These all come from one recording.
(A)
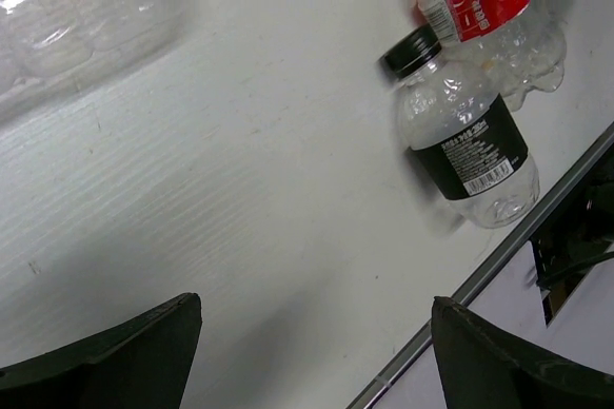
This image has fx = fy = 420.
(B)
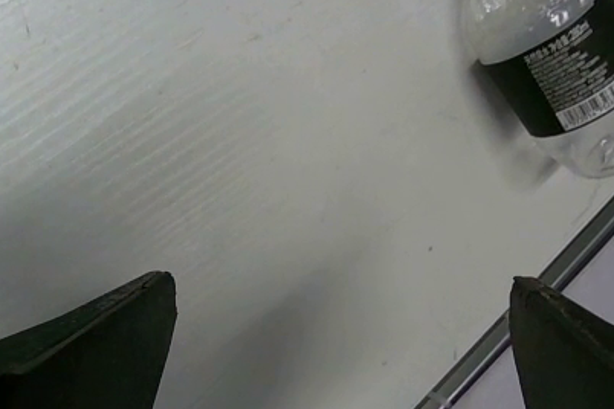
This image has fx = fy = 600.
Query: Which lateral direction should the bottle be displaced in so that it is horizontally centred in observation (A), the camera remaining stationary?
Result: left
